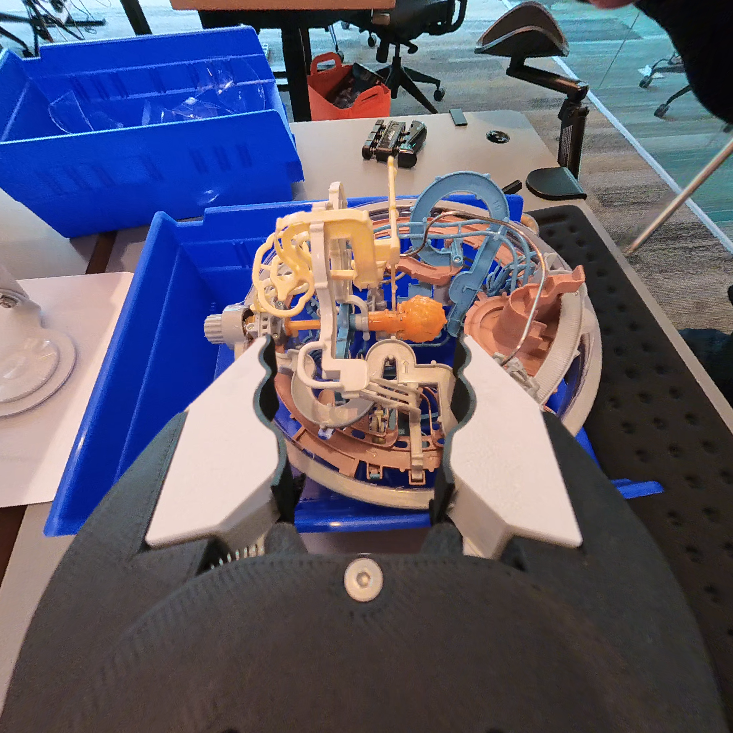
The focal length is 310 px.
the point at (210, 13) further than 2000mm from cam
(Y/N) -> N
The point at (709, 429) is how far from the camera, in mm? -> 234
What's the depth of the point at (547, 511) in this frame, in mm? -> 63
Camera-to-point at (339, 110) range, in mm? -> 1461
